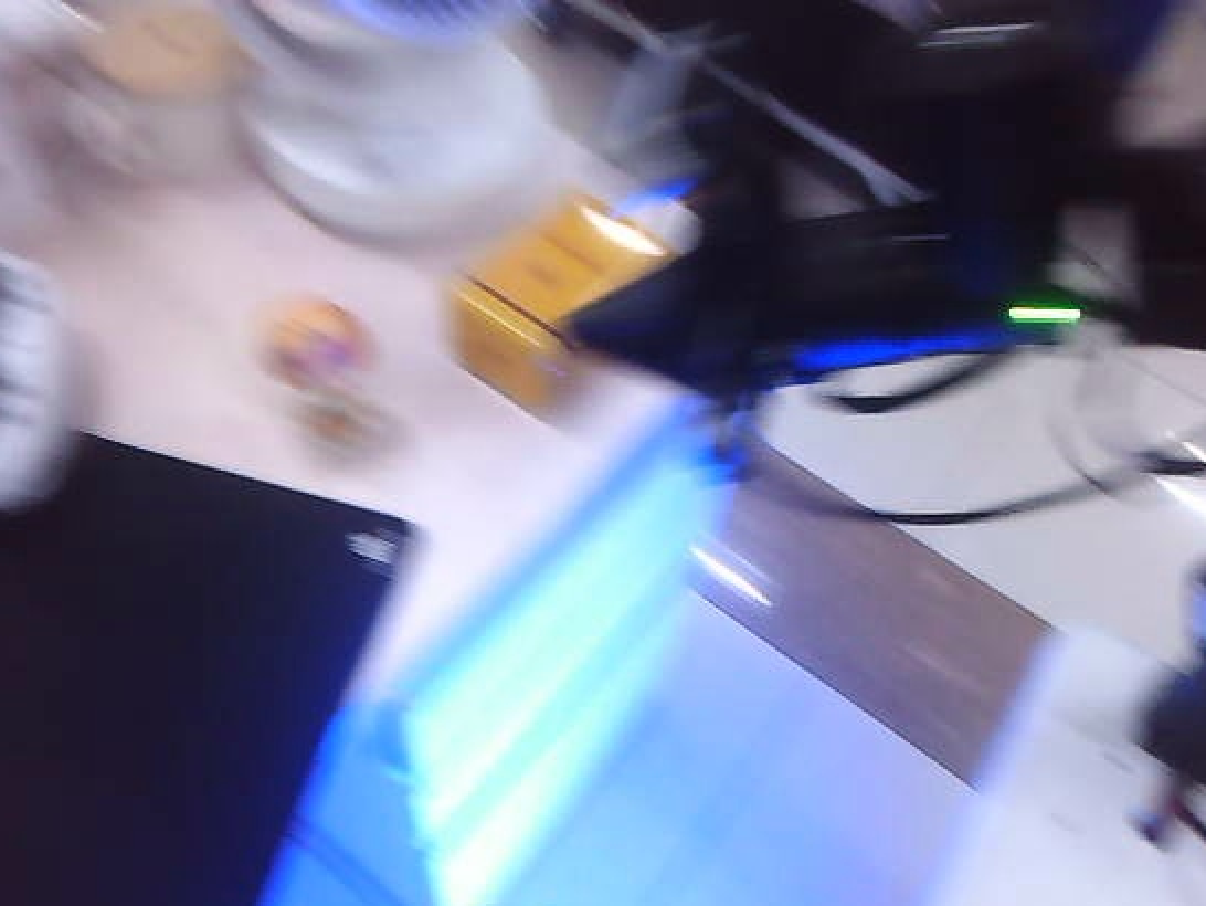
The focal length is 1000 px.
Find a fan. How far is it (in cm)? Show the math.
Pixel: (394, 116)
Opposite edges: (244, 118), (546, 118)
Apparent size = 546 − 244 = 302 px
Physical size ≈ 21.4 cm
Distance = focal length × physical size / apparent size = 1000 × 21.4 / 302 = 70.9 cm
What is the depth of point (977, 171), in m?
0.305
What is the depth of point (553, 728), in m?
0.961
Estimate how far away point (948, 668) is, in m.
1.420
